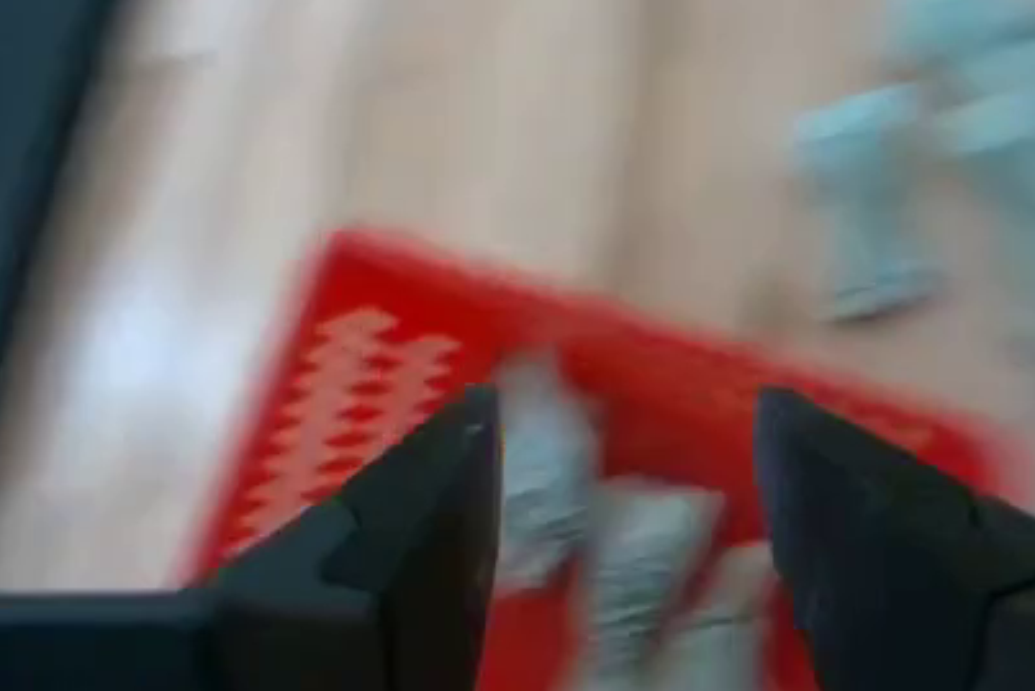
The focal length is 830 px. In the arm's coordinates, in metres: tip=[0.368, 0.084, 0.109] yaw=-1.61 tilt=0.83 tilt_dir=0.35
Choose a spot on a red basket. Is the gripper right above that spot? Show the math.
Red basket: pixel (412, 322)
Going straight down, the gripper lands at: (767, 511)
Error right in the picture ≈ -0.081 m
Error up in the picture ≈ 0.049 m
Picture right, in the arm's axes = (cos(yaw), sin(yaw)) = (cos(-1.61), sin(-1.61)) = (-0.039, -0.999)
Picture up, in the arm's axes = (-sin(yaw), cos(yaw)) = (0.999, -0.039)
Move = error right · picture right + error up · picture up = -0.081 · (-0.039, -0.999) + 0.049 · (0.999, -0.039) = (0.052, 0.079) m
New position = tip + move = (0.368, 0.084) + (0.052, 0.079) = (0.420, 0.163) m
Length of the move = √(0.052² + 0.079²) = 0.095 m
Lined up (within 0.02 m)? 0.095 ≥ 0.02, so no
